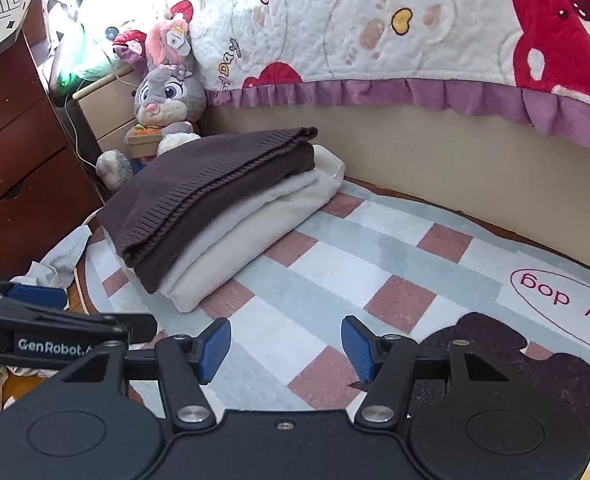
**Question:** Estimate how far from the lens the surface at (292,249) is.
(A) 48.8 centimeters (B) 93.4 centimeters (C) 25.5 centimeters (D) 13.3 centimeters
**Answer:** (A) 48.8 centimeters

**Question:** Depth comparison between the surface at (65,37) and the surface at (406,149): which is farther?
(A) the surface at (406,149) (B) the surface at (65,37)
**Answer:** (B) the surface at (65,37)

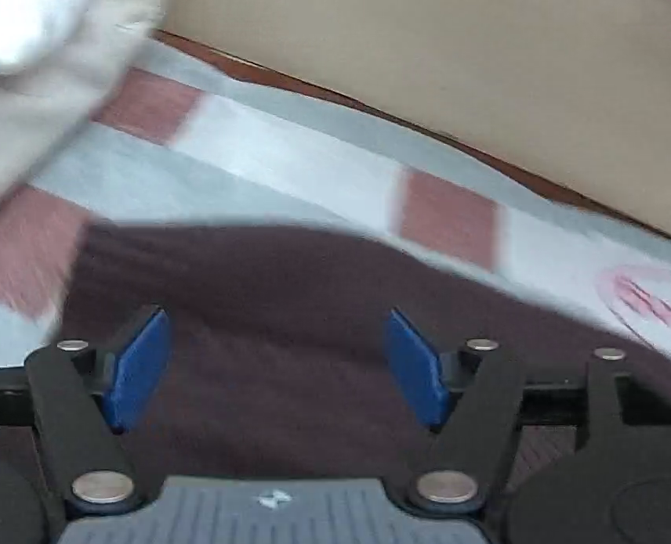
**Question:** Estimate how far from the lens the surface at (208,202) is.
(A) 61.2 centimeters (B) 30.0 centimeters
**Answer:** (B) 30.0 centimeters

